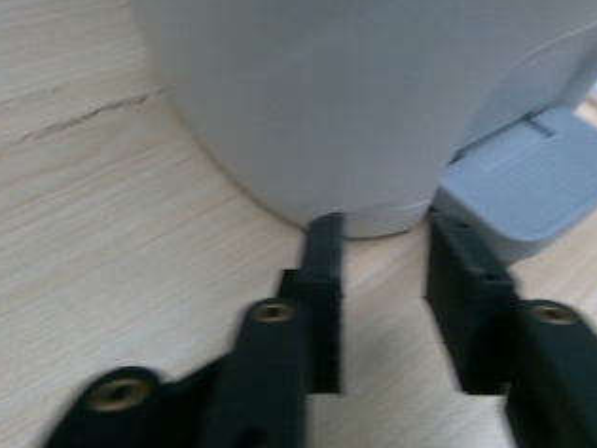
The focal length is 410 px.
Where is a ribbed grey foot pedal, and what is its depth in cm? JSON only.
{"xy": [539, 173], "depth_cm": 13.8}
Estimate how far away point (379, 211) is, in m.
0.133
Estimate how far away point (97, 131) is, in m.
0.171
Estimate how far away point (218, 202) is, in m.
0.155
